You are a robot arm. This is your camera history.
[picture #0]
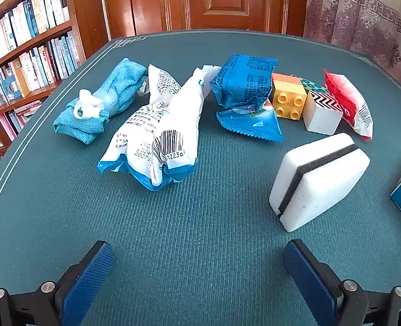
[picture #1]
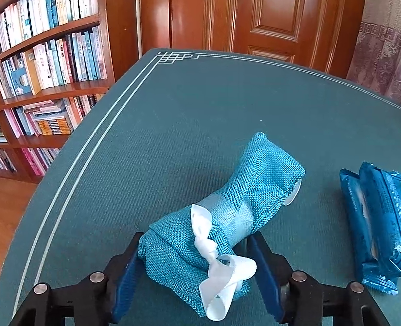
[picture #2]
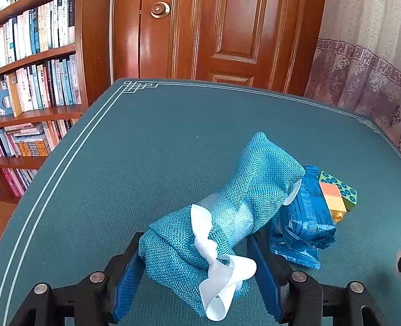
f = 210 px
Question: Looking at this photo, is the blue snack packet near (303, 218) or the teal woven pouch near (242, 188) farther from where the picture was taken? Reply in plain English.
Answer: That would be the blue snack packet.

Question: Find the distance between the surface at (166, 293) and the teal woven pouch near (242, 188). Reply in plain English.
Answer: Just about 3.9 in.

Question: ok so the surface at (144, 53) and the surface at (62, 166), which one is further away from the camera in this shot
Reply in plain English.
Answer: The surface at (144, 53) lies farther out.

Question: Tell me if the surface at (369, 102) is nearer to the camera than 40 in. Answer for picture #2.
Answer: Yes

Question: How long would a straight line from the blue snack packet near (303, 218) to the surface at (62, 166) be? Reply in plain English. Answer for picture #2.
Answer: Looks like 10.5 in.

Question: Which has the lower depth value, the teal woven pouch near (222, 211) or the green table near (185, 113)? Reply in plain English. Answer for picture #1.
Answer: That would be the teal woven pouch.

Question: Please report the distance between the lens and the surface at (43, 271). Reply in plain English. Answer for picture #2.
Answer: It's about 4.8 in away.

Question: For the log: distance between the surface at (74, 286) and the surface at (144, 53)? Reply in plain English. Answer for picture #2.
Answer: I get 33.9 in.

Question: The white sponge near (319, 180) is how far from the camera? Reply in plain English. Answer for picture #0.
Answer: Roughly 3.4 in.

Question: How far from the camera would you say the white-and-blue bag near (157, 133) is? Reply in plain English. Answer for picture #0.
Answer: Its depth is about 4.7 in.

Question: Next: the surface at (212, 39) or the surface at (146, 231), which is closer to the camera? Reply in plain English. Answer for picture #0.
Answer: The surface at (146, 231) is closer to the camera.

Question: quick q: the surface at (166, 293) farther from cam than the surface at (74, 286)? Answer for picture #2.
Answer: Yes

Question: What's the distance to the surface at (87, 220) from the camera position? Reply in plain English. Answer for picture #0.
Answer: Maybe 4.8 in.

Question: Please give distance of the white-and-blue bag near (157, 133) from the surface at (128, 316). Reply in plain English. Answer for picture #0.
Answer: Just about 4.1 in.

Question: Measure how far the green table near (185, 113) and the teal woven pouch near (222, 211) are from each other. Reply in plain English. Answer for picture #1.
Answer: Estimated: 6.0 in.

